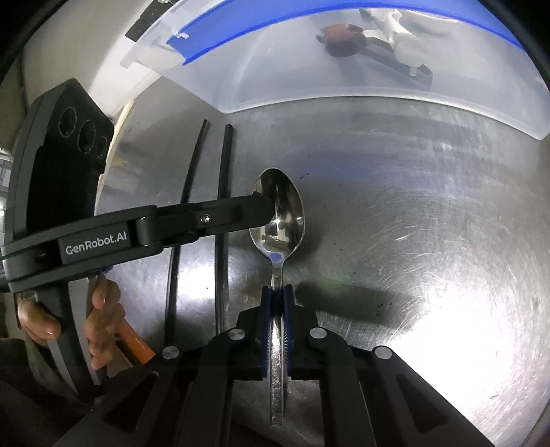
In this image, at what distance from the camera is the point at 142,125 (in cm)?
35.1

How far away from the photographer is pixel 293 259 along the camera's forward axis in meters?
0.154

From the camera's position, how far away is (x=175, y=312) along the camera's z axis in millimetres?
200

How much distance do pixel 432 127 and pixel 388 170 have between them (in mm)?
59

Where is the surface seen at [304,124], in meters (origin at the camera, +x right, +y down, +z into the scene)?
(0.027, -0.097, 0.169)

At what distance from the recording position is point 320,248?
14.7cm

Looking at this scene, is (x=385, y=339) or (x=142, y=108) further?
(x=142, y=108)

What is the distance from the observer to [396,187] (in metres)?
0.128

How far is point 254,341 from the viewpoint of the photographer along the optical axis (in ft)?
0.257

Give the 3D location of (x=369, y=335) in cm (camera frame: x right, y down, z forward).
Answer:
(6.4, 6.8, 12.1)

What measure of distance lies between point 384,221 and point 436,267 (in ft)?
0.160

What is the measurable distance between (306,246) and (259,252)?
39mm

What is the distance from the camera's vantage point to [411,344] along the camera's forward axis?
0.105m

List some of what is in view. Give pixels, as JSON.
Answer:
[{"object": "spoon", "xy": [280, 220]}]

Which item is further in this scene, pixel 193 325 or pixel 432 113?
pixel 193 325

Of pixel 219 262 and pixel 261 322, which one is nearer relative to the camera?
pixel 261 322

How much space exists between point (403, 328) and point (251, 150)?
0.194 meters

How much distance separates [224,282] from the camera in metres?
0.179
